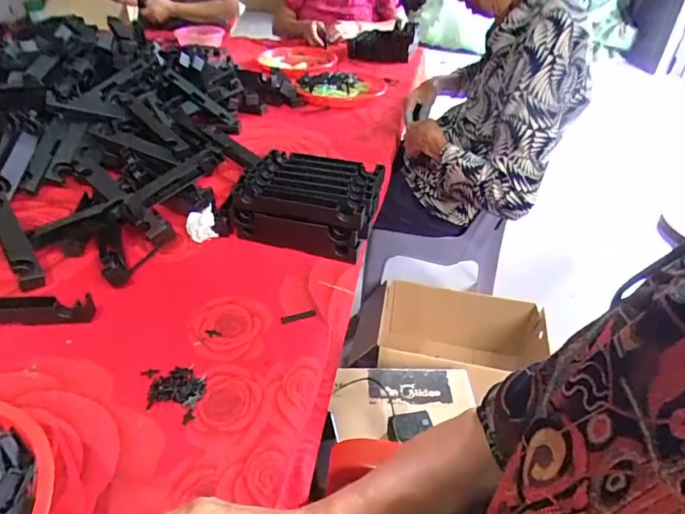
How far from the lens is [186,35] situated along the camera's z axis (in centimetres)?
164.0

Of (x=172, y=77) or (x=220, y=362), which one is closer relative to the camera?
(x=220, y=362)

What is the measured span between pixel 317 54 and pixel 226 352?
1208 mm

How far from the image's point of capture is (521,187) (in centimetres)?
82.2

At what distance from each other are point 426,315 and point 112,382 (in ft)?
2.80

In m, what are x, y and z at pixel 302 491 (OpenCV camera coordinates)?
(-0.046, 0.271, 0.538)

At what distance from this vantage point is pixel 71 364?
0.53 meters

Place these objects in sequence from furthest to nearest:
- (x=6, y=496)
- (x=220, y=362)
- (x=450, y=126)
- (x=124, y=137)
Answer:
(x=450, y=126), (x=124, y=137), (x=220, y=362), (x=6, y=496)

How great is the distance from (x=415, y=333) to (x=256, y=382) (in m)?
0.80

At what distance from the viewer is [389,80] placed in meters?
1.37

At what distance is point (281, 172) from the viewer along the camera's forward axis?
0.75m

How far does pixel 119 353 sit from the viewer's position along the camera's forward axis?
55.4 cm

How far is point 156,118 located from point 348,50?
0.83 m

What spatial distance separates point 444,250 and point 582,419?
0.86 m

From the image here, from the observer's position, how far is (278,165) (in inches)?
30.66

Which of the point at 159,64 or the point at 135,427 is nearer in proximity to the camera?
the point at 135,427

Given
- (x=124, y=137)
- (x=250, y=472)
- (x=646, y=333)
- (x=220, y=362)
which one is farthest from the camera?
(x=124, y=137)

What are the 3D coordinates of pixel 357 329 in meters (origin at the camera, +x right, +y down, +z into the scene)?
(0.042, 0.200, 1.284)

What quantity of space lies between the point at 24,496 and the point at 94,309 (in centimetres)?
29.1

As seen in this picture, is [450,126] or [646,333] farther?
[450,126]

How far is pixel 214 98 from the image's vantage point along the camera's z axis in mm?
1100

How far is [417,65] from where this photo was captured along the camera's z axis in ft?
5.24

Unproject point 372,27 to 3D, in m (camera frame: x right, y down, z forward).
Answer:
(0.098, -0.757, 1.545)
